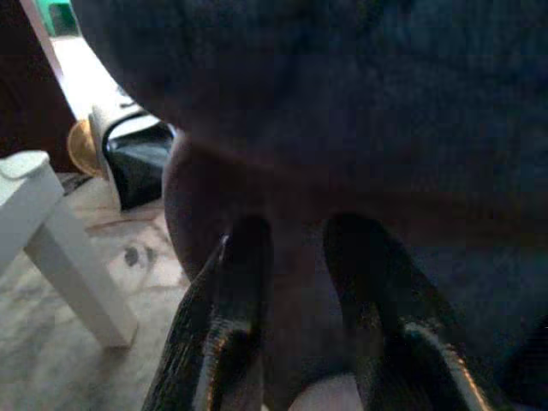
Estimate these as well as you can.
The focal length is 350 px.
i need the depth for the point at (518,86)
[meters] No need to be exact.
Close to 0.06 m.
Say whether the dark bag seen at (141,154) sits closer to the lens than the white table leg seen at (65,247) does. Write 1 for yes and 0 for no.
0
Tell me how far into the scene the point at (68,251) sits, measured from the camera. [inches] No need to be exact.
The depth is 17 in.
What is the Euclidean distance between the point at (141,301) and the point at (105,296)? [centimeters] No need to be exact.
Approximately 15 cm.
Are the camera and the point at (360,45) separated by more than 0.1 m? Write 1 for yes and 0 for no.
0
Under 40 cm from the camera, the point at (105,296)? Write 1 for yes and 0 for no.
0
